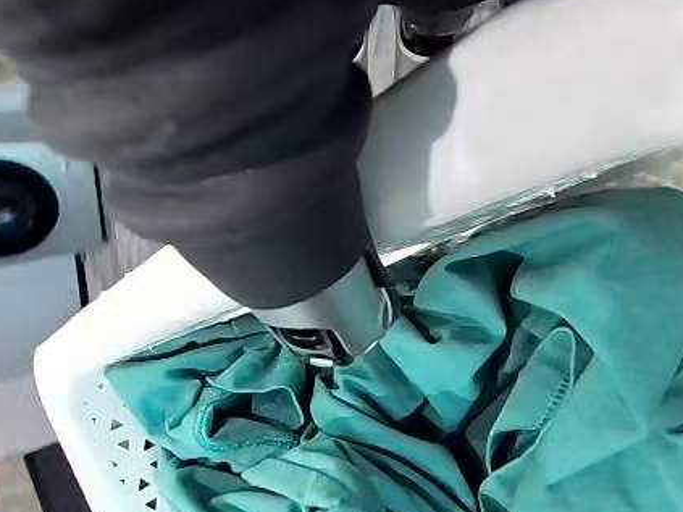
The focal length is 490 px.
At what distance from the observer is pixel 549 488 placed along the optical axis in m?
0.146

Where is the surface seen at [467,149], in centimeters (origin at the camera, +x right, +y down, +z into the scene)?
(2.0, -1.7, 7.8)

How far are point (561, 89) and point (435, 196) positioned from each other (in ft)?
0.082

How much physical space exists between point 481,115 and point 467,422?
12.4 centimetres

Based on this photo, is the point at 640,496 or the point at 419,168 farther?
the point at 640,496

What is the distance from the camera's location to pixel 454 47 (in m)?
0.077

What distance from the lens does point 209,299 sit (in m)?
0.136

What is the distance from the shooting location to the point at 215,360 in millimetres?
191

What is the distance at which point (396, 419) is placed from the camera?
169 millimetres

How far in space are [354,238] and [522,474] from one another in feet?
0.376

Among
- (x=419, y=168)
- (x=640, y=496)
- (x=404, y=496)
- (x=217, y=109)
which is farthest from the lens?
(x=404, y=496)

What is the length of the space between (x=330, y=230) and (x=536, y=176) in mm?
35

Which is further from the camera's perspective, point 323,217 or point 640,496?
point 640,496

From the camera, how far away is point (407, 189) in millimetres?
85

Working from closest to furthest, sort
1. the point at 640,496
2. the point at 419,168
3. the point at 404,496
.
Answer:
the point at 419,168 < the point at 640,496 < the point at 404,496

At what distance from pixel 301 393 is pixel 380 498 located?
4.6cm

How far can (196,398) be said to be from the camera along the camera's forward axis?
0.194 meters

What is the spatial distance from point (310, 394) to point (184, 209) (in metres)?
0.134

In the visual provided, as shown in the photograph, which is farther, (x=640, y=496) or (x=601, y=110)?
(x=640, y=496)

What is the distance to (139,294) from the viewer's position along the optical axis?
6.22 inches

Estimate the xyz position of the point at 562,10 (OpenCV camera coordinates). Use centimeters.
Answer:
(3.1, -3.5, 7.0)

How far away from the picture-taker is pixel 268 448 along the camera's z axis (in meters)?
0.194

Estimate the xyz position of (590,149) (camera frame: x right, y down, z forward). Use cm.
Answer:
(3.8, -1.6, 7.6)
